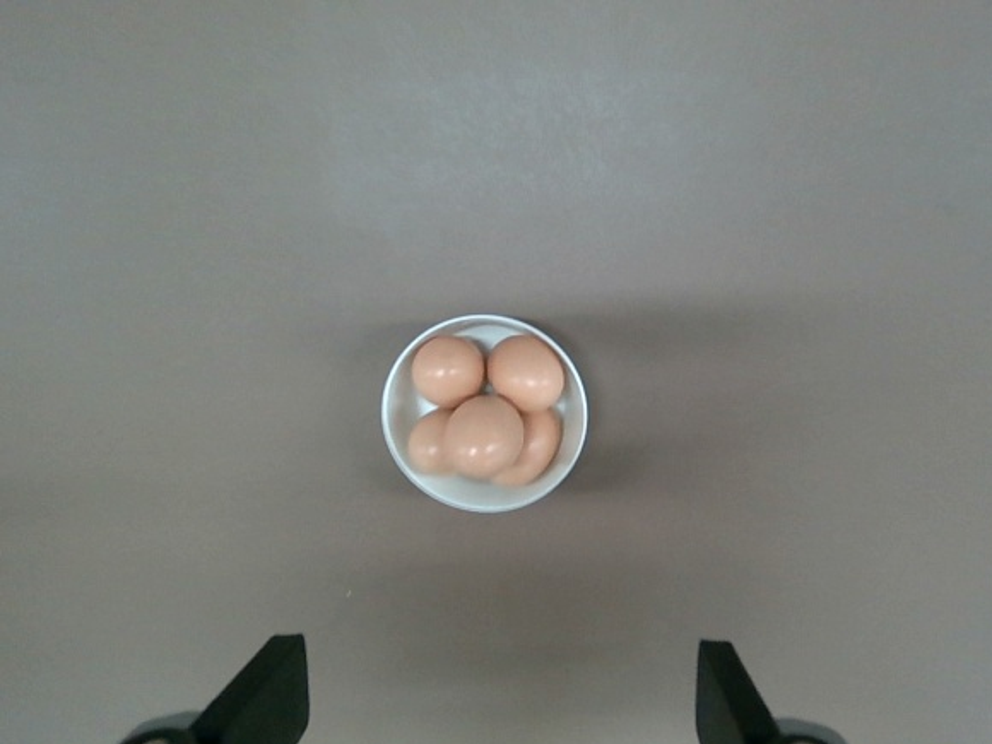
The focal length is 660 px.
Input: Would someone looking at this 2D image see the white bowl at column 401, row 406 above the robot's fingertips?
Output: yes
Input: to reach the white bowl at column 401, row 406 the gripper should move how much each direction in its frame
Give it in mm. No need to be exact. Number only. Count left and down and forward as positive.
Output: 77, -36, 241
